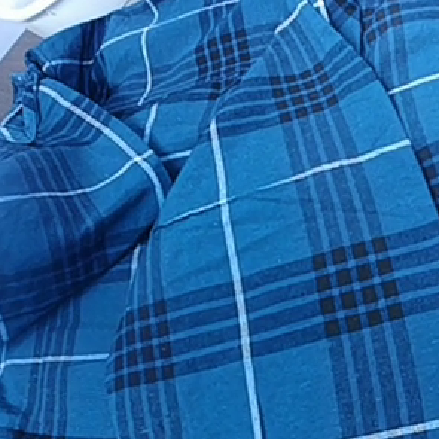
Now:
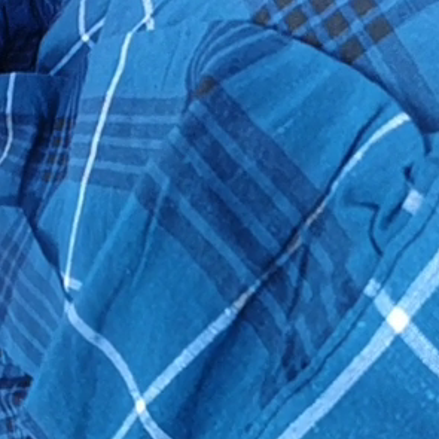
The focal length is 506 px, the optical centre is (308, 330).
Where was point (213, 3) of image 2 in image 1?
[283, 223]
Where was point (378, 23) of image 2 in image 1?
[397, 307]
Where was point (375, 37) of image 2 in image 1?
[392, 317]
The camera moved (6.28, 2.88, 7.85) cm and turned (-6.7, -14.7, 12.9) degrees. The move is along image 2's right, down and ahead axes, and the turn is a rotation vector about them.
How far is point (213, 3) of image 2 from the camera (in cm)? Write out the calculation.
In image 1: (283, 223)
Lens distortion: too large to triangulate
Estimated depth ≈ 13.9 cm
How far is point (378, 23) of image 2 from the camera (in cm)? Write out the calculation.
In image 1: (397, 307)
Lens distortion: too large to triangulate
Estimated depth ≈ 10.5 cm
